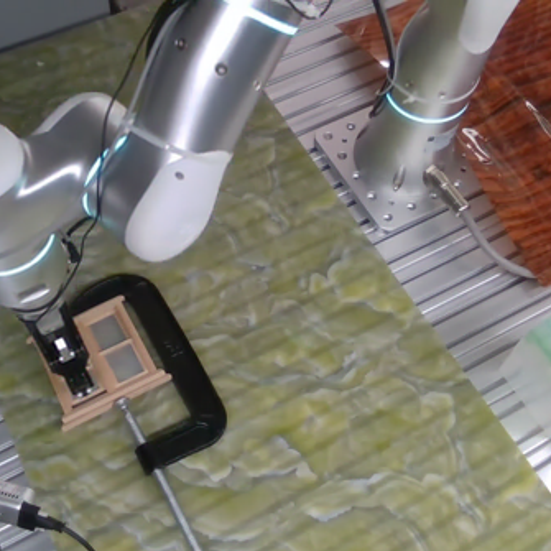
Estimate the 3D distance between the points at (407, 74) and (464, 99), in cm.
9.3
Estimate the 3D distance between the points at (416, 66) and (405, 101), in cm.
6.6
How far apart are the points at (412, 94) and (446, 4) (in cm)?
16.0
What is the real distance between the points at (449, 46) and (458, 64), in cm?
3.4
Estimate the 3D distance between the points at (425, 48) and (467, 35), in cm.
6.5
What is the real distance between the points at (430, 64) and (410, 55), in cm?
3.3
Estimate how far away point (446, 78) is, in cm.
100.8
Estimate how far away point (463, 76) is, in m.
1.009
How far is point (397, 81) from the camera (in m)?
1.066
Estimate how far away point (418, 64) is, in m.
1.010
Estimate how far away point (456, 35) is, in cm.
94.4
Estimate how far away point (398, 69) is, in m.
1.051
